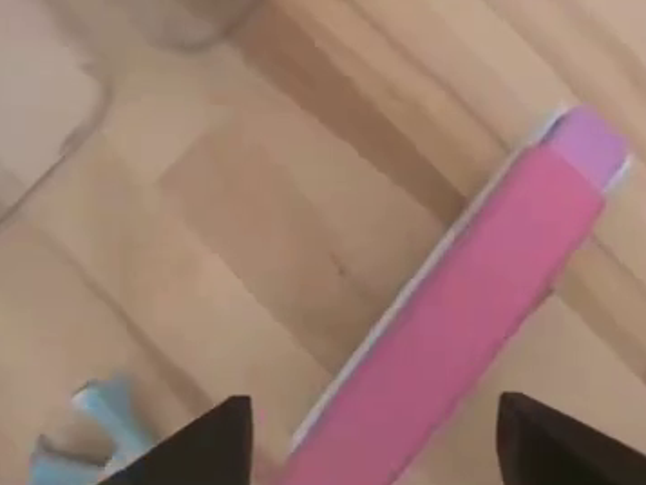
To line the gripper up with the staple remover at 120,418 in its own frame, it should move 96 mm left and 70 mm down.
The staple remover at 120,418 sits 168 mm from the gripper's fingertips.
